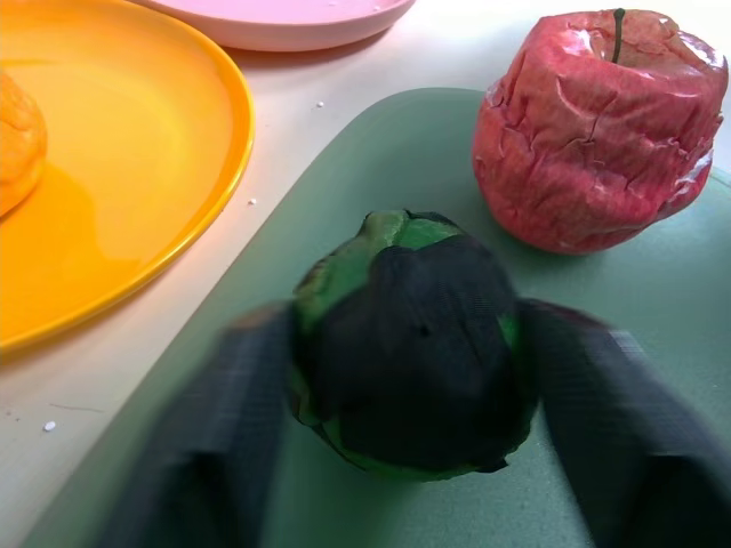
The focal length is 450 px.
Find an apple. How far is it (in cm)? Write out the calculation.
Pixel: (597, 126)
Edges: (480, 111), (712, 150)
Size in the image = sqrt((712 - 480)^2 + (150 - 111)^2) = 235 px
Physical size: about 6.9 cm
Depth = focal length * physical size / size in the image = 450 * 6.9 / 235 = 13.2 cm
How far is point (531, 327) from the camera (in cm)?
9.5
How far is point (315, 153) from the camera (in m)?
0.196
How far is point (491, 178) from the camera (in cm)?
14.8
